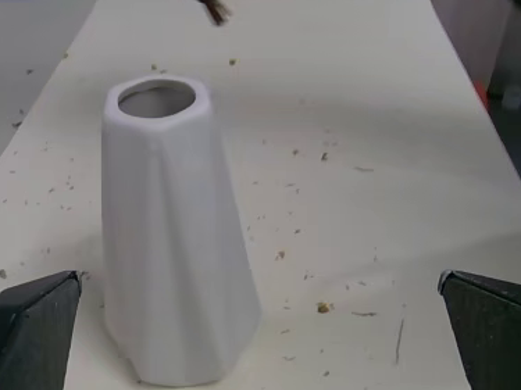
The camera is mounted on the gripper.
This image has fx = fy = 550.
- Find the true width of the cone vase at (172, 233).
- 5.9 centimeters.
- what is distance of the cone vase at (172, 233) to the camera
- 21.8 centimeters.
